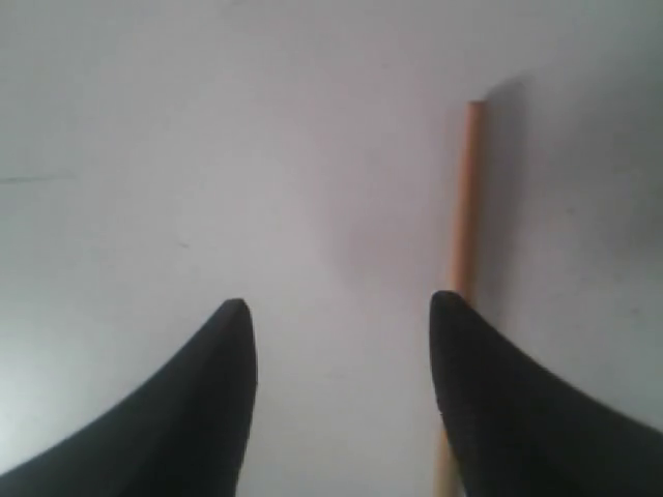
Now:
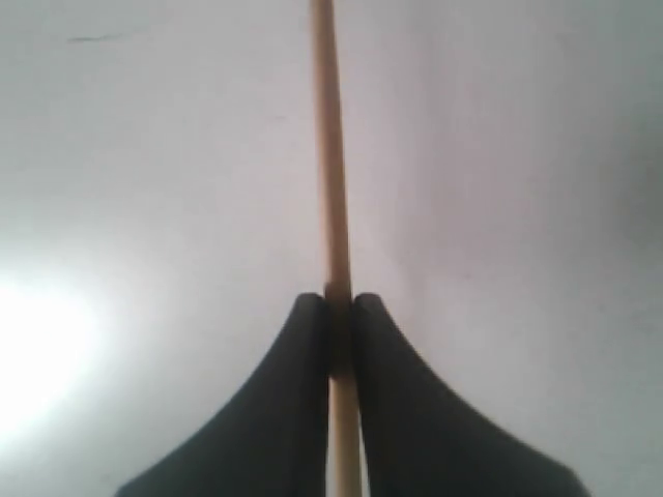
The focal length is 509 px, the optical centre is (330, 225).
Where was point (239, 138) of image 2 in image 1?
[135, 242]
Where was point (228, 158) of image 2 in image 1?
[124, 262]
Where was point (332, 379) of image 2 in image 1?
on the gripper
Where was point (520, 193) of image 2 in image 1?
[382, 288]
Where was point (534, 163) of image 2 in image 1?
[391, 262]
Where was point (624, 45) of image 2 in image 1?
[449, 168]
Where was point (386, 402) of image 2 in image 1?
on the gripper
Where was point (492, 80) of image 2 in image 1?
[352, 193]
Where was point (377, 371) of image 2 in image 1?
on the gripper
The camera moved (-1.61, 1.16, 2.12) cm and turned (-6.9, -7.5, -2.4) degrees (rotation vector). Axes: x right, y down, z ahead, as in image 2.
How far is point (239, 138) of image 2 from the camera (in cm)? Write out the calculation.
Match in image 1: (135, 242)
Lens distortion: small
Corrected for the turn = (135, 242) rotated by (6.9, 7.5, 2.4) degrees = (208, 175)
Parallax in y = 175 - 138 = 37 px
Pixels from centre = 175 - 225 = -50 px
Depth = (focal length * move down - pixels from centre * move ahead) / parallax = (509 * 1.16 - (-50) * 2.12) / 37 = (590.44 - (-106)) / 37 = 696.44 / 37 = 18.8 cm
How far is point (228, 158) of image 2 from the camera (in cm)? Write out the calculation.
Match in image 1: (124, 262)
Lens distortion: small
Corrected for the turn = (124, 262) rotated by (6.9, 7.5, 2.4) degrees = (198, 193)
Parallax in y = 193 - 158 = 35 px
Pixels from centre = 193 - 225 = -32 px
Depth = (focal length * move down - pixels from centre * move ahead) / parallax = (509 * 1.16 - (-32) * 2.12) / 35 = (590.44 - (-67.84)) / 35 = 658.28 / 35 = 18.8 cm
